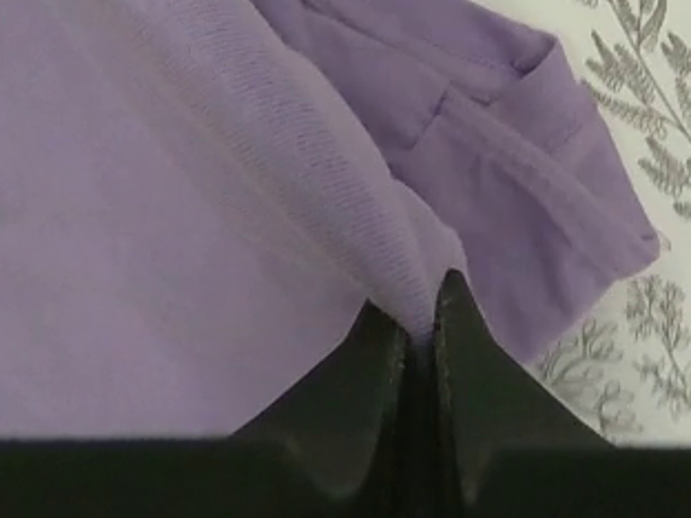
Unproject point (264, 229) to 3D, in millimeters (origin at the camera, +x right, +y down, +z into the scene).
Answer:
(-20, -8, 224)

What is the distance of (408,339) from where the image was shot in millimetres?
112

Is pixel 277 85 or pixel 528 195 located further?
pixel 528 195

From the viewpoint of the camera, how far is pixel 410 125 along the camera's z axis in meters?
0.235

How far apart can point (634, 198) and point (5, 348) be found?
6.94 inches

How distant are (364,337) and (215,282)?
12.6 cm

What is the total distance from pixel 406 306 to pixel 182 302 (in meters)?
0.124

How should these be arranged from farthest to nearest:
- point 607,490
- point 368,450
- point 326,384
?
point 326,384
point 368,450
point 607,490

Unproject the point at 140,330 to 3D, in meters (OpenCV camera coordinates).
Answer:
(-0.054, 0.019, 0.239)

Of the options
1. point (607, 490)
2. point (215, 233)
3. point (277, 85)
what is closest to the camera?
point (607, 490)

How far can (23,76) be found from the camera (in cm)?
23.4

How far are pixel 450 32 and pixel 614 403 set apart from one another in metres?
0.115

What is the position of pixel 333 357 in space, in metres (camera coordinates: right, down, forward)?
(-0.001, 0.011, 0.105)

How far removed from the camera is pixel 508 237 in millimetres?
238

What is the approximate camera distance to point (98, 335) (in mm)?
241

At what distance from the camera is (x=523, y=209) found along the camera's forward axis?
237 millimetres

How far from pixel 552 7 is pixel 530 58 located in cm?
1.7

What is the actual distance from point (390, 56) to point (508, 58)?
33 millimetres

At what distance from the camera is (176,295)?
0.236 m

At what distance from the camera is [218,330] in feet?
0.769

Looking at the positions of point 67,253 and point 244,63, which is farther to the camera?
point 67,253

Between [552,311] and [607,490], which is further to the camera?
[552,311]

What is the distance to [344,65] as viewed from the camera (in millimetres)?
235
